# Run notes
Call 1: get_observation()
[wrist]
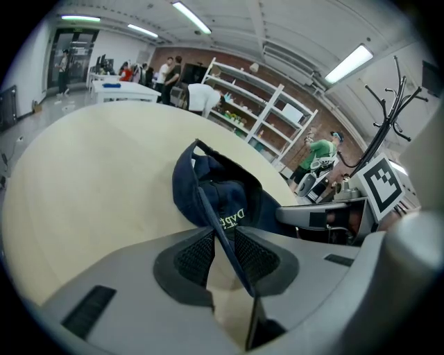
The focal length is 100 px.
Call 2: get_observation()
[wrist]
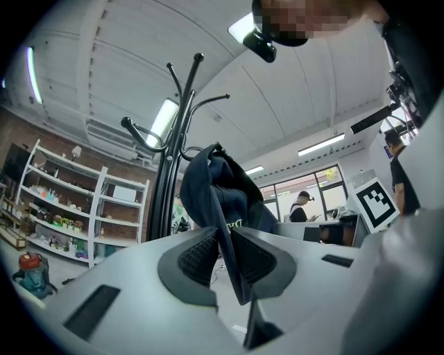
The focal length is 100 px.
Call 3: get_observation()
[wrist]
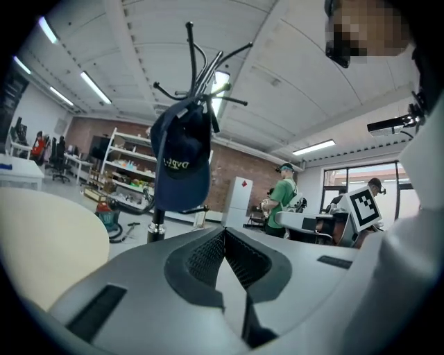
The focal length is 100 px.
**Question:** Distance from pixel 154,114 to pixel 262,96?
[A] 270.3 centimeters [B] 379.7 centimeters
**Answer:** A

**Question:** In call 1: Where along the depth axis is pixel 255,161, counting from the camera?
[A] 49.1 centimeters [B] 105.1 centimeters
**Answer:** A

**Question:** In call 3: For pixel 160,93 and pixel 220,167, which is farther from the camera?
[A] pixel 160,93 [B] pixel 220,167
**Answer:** B

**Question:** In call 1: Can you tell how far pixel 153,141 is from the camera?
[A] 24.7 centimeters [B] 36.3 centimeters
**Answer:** A

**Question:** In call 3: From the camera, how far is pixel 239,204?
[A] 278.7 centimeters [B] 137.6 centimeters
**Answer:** A

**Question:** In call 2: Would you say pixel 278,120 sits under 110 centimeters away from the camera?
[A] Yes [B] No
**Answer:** B

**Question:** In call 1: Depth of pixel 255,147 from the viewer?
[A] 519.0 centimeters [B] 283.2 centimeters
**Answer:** B

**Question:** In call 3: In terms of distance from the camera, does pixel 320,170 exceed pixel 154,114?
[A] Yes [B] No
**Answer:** A

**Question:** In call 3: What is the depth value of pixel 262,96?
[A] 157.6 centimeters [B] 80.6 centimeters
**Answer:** A

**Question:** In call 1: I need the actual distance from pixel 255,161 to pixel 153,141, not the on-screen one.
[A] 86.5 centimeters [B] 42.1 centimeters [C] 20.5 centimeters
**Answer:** B

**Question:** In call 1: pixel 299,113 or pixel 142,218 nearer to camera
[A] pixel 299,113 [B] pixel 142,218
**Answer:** B

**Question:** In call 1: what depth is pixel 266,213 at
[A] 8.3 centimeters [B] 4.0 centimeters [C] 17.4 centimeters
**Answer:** C

